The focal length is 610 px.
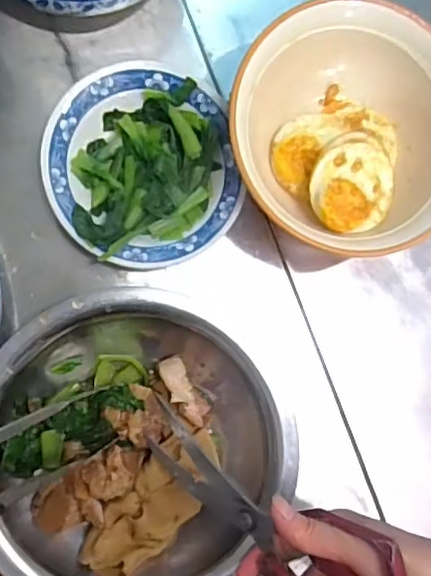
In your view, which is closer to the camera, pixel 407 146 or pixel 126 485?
pixel 126 485

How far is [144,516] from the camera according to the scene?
1.600 ft

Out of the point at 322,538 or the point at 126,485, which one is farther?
the point at 126,485

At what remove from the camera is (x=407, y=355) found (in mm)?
610

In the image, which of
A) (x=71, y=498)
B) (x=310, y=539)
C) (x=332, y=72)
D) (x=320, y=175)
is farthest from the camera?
(x=332, y=72)

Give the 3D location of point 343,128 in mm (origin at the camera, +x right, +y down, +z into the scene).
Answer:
(113, -139, 571)

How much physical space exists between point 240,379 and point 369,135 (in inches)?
9.66

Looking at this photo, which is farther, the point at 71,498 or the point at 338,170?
the point at 338,170

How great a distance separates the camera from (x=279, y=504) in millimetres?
368

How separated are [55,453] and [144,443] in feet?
0.247

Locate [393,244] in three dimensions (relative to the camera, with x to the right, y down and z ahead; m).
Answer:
(0.145, -0.033, 0.519)

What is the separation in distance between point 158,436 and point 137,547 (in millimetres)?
94

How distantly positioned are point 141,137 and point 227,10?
16.6 centimetres

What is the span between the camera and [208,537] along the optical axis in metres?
0.541

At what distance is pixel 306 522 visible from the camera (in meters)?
0.369

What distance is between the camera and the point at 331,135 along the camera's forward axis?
567 mm

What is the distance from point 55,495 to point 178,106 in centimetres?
34.3

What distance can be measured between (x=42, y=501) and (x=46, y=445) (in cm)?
4.9

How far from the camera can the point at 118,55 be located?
57.9 centimetres

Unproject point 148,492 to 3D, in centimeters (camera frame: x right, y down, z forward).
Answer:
(-5.6, 17.2, 49.9)

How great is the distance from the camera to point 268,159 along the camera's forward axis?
1.853 feet

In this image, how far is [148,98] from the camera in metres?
0.540

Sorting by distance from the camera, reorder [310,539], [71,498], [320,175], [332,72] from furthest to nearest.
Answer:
[332,72] > [320,175] > [71,498] > [310,539]
